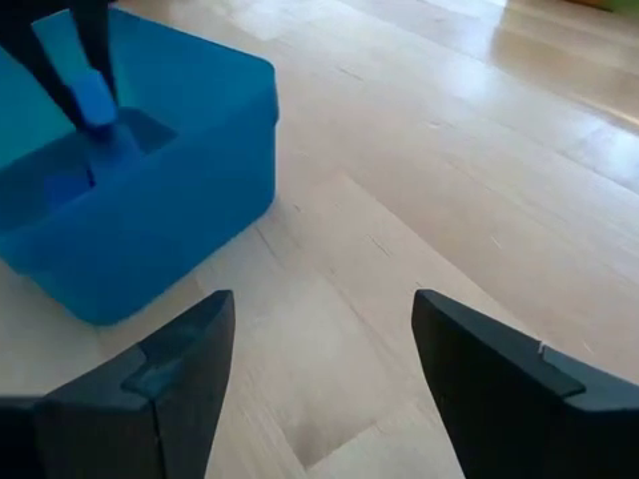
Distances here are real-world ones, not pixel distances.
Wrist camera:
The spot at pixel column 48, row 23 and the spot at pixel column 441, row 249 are 23.6 centimeters apart.
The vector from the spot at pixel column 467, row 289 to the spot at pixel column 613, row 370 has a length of 5.3 centimeters.
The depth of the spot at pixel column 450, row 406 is 9.0 centimeters.
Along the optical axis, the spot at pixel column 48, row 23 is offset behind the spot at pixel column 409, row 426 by 7.9 centimeters.
